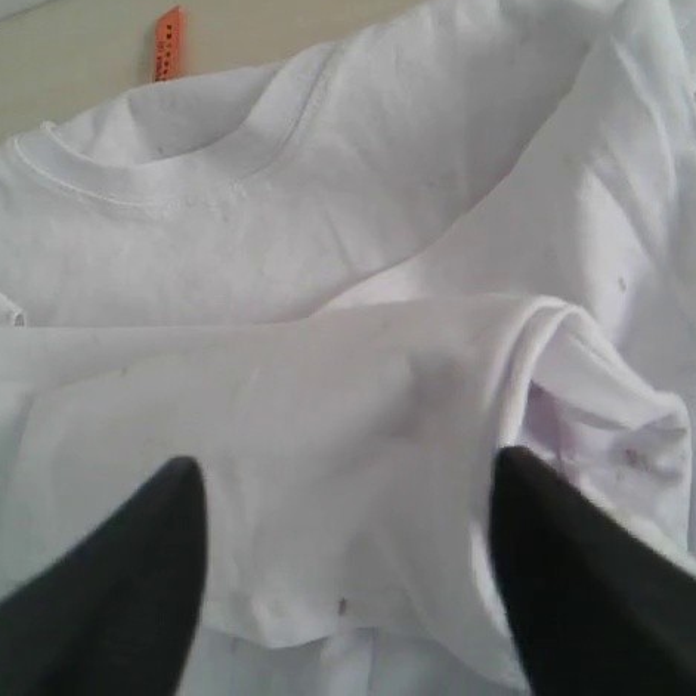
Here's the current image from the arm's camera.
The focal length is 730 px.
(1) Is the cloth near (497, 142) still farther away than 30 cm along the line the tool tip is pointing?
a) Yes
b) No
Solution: b)
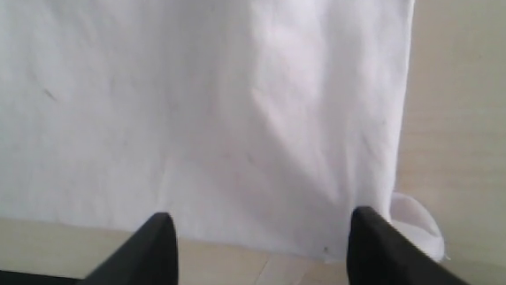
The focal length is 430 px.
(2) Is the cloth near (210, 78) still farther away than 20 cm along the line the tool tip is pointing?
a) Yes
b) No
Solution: b)
